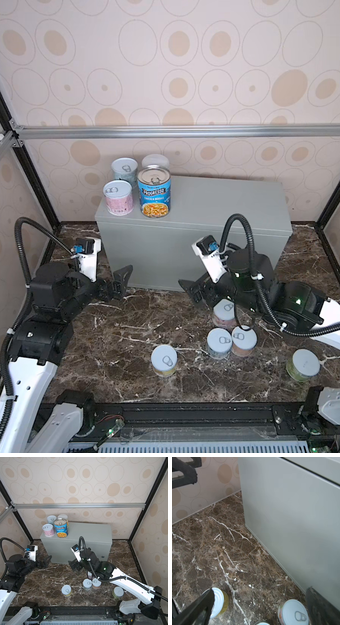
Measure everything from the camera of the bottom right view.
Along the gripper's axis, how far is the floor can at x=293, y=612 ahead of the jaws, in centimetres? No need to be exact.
9 centimetres.
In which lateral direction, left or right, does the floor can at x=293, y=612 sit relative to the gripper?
Right.
